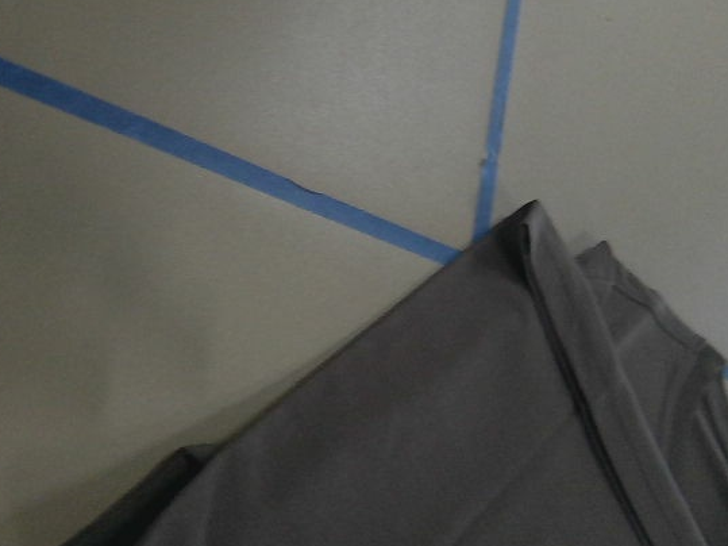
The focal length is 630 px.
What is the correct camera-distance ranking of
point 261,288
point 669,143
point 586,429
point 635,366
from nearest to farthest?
1. point 261,288
2. point 586,429
3. point 635,366
4. point 669,143

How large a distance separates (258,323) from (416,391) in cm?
7.4

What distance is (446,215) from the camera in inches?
11.49

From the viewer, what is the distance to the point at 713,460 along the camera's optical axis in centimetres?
34.5

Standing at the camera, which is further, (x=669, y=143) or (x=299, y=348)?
(x=669, y=143)

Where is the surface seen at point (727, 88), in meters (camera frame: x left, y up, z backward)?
(-0.231, 0.117, -0.405)

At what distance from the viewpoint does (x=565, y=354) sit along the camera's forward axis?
310mm

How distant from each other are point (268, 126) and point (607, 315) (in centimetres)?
19.6

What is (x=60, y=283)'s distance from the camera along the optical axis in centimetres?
21.5

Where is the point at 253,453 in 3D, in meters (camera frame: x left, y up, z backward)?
(0.041, -0.068, -0.234)

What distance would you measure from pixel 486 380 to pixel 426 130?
118mm

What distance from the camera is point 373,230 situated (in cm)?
27.3

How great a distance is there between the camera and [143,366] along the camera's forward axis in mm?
223

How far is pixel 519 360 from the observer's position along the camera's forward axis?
0.296 m

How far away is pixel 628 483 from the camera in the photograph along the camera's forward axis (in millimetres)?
314

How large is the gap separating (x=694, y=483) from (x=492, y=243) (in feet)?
0.566

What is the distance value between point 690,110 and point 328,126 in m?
0.244

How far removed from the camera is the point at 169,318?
22.9cm

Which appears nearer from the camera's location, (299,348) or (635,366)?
(299,348)

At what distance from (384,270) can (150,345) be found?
0.102 metres

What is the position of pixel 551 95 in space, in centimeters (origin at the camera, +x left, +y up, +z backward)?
(-9.9, 9.3, -33.4)

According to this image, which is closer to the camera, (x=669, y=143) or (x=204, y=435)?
(x=204, y=435)

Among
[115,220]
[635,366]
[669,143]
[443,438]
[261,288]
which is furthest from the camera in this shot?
[669,143]
